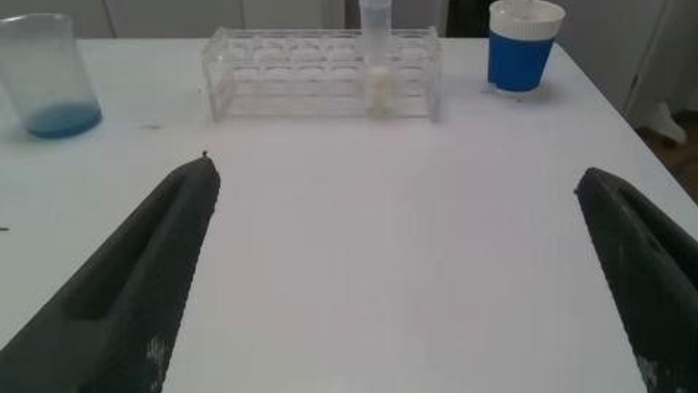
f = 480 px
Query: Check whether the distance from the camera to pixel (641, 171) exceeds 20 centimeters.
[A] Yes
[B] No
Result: [A]
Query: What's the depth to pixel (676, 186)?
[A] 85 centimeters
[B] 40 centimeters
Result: [B]
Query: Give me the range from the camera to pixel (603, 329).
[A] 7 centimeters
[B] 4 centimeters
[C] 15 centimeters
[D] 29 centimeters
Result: [D]
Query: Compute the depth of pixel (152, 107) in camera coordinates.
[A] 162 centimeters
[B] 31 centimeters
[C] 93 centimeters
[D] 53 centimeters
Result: [D]
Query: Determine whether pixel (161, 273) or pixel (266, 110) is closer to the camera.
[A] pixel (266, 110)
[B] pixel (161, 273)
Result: [B]
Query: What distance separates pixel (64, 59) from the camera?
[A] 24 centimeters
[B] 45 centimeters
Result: [B]
